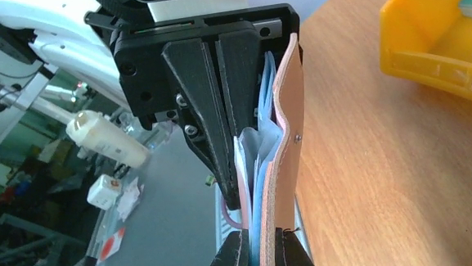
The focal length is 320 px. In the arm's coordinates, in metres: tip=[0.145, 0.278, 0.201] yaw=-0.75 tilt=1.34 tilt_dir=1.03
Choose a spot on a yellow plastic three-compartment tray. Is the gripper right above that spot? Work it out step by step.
Yellow plastic three-compartment tray: at (455, 40)
Where the gripper would land: below the picture
Offset right in the picture ≈ 0.108 m
Offset up in the picture ≈ 0.266 m
Picture right, in the arm's axes = (cos(yaw), sin(yaw)) = (cos(-0.75), sin(-0.75)) = (0.732, -0.682)
Picture up, in the arm's axes = (-sin(yaw), cos(yaw)) = (0.682, 0.732)
Move = offset right × picture right + offset up × picture up = 0.108 × (0.732, -0.682) + 0.266 × (0.682, 0.732) = (0.260, 0.121) m
Goal = tip + move = (0.145, 0.278) + (0.260, 0.121) = (0.405, 0.399) m
Length of the move = √(0.260² + 0.121²) = 0.287 m
Lined up (within 0.02 m)? 0.287 ≥ 0.02, so no
